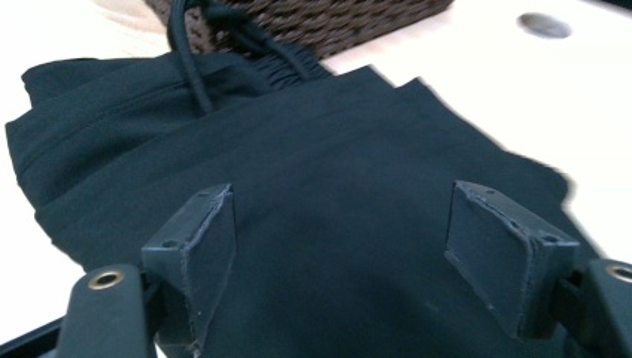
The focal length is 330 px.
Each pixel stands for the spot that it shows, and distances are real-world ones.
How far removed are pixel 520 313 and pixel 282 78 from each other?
21.7 centimetres

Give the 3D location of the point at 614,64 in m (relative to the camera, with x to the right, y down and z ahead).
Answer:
(0.258, -0.098, 0.278)

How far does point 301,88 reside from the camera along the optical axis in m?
0.242

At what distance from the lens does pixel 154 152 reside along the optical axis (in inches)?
7.71

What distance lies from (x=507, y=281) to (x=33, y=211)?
9.04 inches

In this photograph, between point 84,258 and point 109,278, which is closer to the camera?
point 109,278

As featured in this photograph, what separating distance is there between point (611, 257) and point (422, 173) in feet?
0.350

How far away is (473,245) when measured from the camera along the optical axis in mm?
87

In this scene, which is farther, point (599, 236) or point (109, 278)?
point (599, 236)

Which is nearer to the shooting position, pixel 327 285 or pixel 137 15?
pixel 327 285

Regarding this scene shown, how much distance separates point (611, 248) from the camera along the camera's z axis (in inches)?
6.91

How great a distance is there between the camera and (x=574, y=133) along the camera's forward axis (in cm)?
22.8

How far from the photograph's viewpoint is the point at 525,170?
0.673 ft

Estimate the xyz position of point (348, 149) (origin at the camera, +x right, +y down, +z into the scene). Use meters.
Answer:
(0.021, -0.019, 0.213)

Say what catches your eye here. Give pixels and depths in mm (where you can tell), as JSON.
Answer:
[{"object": "drawstring", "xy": [182, 46], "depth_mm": 209}, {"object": "basket", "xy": [313, 18]}, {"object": "black cloth", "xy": [328, 185], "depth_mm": 194}]

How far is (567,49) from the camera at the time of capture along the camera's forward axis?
0.952 feet

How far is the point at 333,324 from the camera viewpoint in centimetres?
13.9

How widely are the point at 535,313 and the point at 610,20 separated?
1.318 ft
